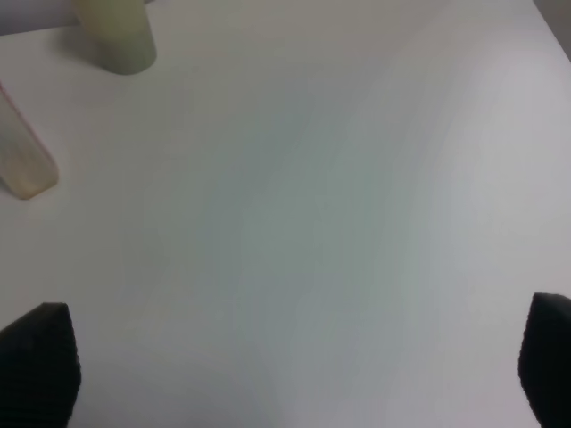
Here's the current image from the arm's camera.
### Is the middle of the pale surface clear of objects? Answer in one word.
Yes

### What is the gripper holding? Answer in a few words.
Nothing, it's empty

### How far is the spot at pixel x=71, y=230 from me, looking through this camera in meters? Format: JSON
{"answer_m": 0.424}

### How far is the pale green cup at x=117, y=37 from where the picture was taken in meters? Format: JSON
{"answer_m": 0.496}

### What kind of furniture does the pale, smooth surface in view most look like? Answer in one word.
Table

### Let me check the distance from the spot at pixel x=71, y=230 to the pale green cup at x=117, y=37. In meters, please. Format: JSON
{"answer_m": 0.190}

